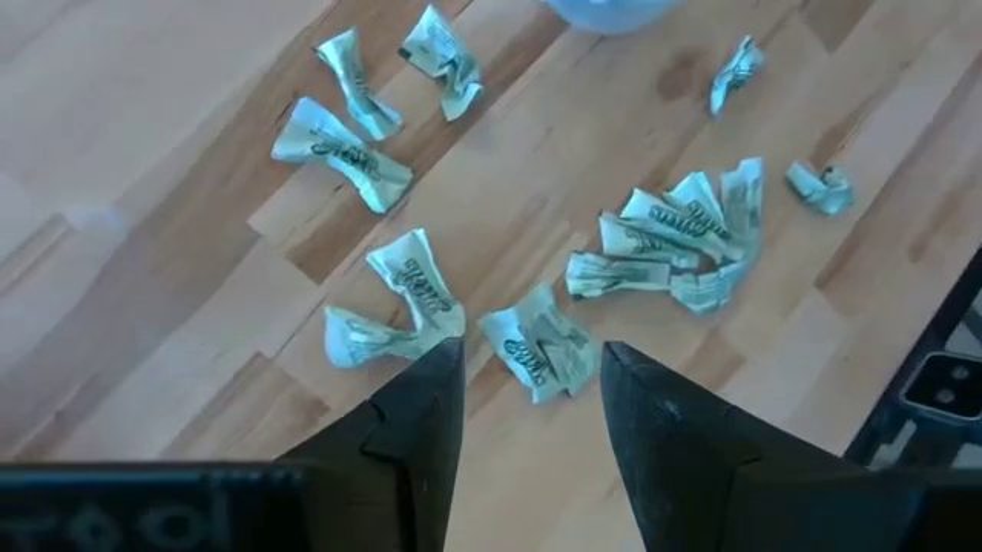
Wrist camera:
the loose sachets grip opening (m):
0.043
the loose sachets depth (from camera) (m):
0.258
